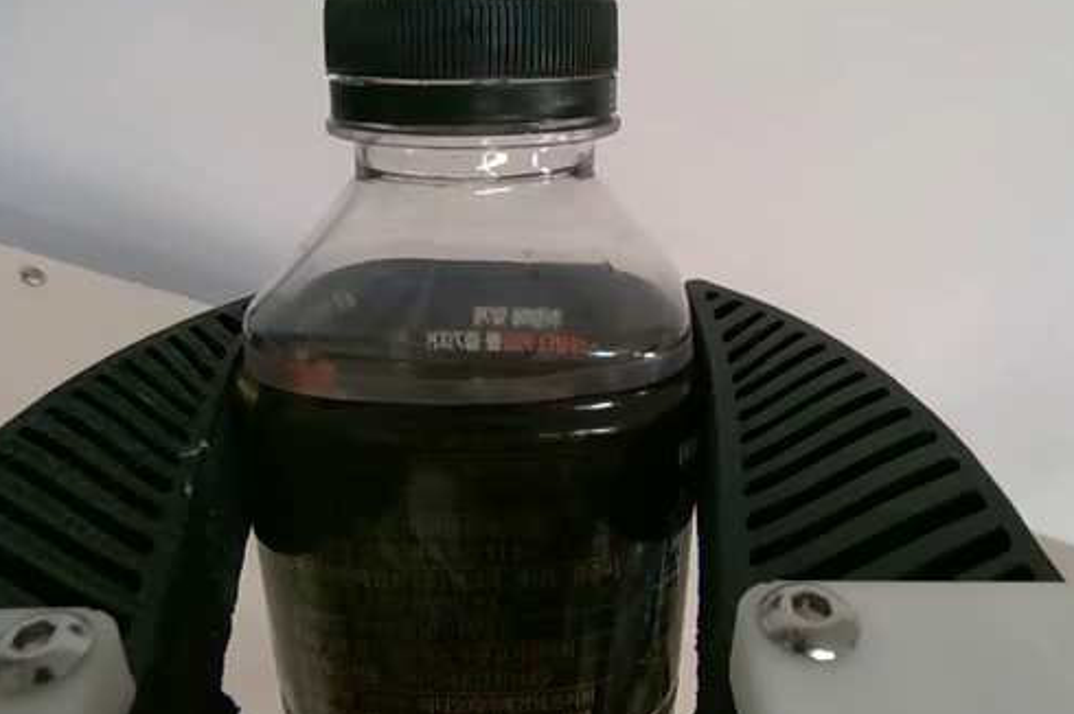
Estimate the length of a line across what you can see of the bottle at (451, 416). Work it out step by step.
Actual size ~ 5.4 cm
Opposite edges: (242, 416), (691, 416)
Apparent size = 691 - 242 = 449 px
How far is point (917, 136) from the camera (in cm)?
59.8
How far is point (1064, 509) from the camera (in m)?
1.04
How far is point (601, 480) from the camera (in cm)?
9.7
